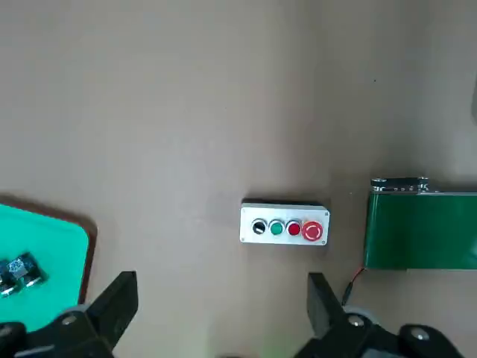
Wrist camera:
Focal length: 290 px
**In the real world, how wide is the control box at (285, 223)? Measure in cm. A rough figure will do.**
8

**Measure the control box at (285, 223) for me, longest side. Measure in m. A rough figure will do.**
0.17

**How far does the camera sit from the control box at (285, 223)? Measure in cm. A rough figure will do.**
55

